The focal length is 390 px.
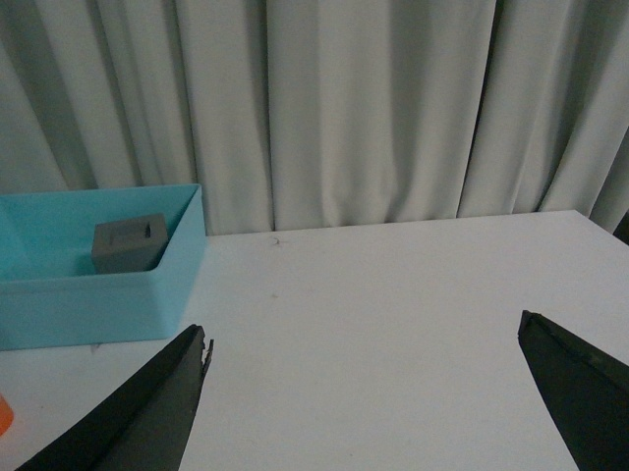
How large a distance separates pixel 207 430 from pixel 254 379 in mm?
68

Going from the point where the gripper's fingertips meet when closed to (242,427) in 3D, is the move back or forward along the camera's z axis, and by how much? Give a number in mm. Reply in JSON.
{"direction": "forward", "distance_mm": 262}

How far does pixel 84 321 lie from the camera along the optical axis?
429mm

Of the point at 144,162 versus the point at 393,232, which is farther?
the point at 393,232

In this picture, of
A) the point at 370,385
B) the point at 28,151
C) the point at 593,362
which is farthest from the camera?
the point at 28,151

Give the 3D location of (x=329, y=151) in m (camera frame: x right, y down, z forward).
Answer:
(0.022, -0.135, 0.598)

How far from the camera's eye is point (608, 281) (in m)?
0.535

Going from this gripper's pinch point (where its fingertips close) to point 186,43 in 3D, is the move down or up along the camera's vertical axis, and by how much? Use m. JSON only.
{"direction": "up", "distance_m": 0.276}

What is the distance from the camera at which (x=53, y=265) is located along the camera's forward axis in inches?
23.32

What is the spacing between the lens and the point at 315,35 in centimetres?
49.8

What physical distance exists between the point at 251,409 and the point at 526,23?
0.592 metres

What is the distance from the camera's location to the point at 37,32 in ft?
1.610

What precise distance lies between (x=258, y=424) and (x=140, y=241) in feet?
0.889

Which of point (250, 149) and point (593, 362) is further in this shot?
point (250, 149)

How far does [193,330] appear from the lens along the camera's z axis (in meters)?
0.095

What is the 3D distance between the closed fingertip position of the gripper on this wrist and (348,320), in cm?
39.2

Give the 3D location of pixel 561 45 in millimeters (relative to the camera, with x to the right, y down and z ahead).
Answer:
(361, -285, 568)

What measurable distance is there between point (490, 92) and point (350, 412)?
19.15 inches

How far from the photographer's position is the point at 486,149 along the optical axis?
2.028 ft

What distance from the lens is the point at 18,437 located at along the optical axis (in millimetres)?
357

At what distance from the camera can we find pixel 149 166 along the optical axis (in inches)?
23.13

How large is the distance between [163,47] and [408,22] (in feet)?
1.058

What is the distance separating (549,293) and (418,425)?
0.931ft

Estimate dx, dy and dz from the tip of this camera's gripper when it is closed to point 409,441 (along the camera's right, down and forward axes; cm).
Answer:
(7.6, 15.8, 24.7)

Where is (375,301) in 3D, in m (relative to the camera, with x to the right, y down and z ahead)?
(0.079, 0.081, 0.511)

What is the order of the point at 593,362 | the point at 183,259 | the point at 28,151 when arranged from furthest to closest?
the point at 28,151 > the point at 183,259 > the point at 593,362

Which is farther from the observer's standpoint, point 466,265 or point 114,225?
point 466,265
